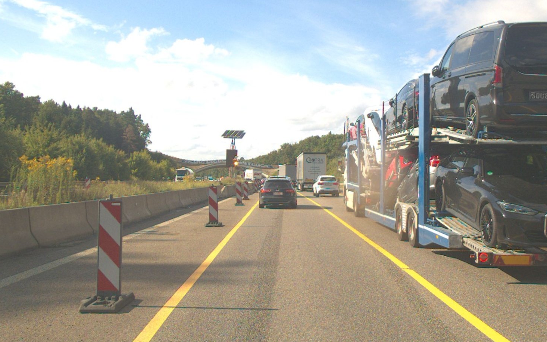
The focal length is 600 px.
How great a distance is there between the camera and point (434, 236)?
11495 mm

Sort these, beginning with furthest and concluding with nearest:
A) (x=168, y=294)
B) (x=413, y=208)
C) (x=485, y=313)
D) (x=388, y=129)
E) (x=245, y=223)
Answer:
(x=245, y=223) > (x=388, y=129) > (x=413, y=208) > (x=168, y=294) > (x=485, y=313)

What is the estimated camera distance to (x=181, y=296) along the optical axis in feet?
25.5

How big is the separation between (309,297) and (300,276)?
164cm

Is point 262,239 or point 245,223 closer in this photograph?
point 262,239

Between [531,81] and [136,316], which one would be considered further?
[531,81]

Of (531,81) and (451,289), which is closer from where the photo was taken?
(451,289)

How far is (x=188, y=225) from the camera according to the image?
19095 millimetres

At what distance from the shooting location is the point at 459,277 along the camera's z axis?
357 inches

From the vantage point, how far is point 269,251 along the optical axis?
1242 cm

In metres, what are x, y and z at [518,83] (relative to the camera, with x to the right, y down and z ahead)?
(3.62, -1.23, 8.75)

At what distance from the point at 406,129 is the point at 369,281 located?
7796mm

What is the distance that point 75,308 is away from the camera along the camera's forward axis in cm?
692

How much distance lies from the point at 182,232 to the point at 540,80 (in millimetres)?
10907

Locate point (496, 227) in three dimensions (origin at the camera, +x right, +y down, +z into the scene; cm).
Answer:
(337, 82, 896)

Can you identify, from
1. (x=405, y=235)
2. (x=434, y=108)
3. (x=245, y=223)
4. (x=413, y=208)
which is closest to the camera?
(x=434, y=108)

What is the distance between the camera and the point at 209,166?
18944 mm

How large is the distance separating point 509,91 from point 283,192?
2019cm

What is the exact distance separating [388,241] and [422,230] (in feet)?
5.94

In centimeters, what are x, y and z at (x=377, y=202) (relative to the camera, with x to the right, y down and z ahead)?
(387, 113, 2216)

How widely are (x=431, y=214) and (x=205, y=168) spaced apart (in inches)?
361

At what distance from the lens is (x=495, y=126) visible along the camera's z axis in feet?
30.9

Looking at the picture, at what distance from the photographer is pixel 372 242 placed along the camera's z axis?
552 inches
